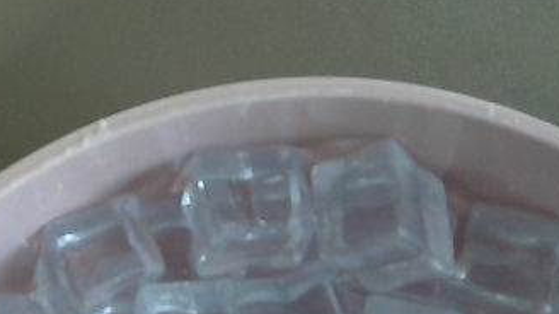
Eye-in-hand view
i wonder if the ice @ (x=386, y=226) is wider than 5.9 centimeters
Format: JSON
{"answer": false}

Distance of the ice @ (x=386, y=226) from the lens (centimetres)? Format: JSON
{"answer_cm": 15.7}

